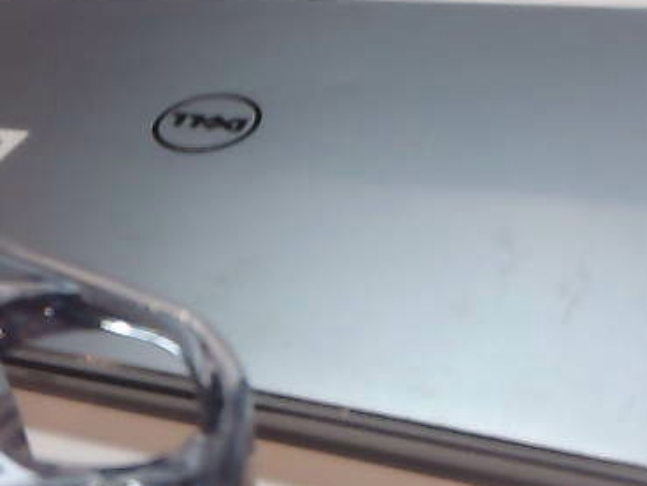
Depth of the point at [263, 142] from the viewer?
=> I'd say 273 mm.
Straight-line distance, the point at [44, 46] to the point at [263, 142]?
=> The distance is about 139 mm.
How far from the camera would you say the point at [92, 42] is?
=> Estimated at 350 mm.
